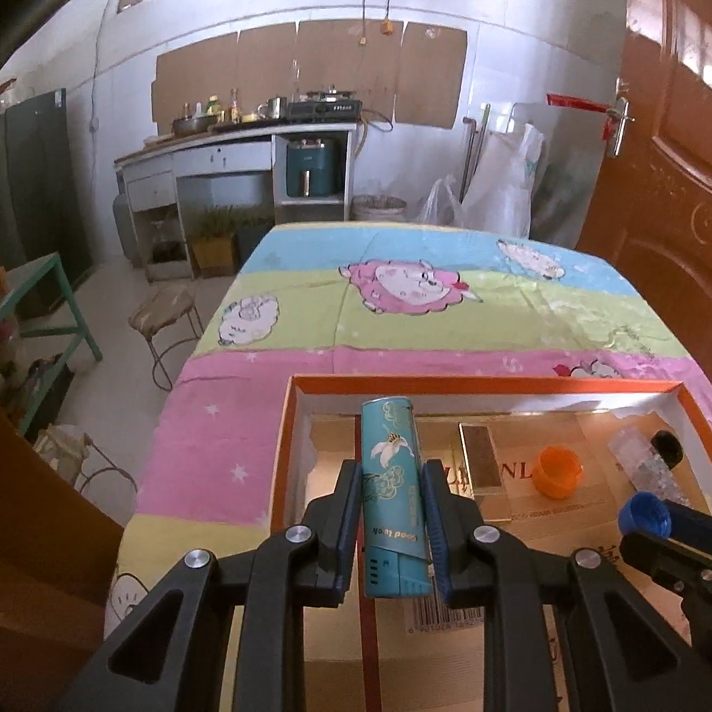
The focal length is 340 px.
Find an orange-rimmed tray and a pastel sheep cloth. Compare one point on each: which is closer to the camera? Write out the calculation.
Orange-rimmed tray: pixel (453, 384), depth: about 18.6 cm
Pastel sheep cloth: pixel (413, 285), depth: about 31.5 cm
Depths: 18.6 < 31.5
Closer: orange-rimmed tray
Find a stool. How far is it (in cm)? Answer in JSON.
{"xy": [164, 307], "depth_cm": 87.9}
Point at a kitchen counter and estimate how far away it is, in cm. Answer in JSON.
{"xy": [243, 143], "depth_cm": 102.7}
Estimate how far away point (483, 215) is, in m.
1.207
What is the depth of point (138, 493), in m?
0.142
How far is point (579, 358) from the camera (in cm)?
26.1
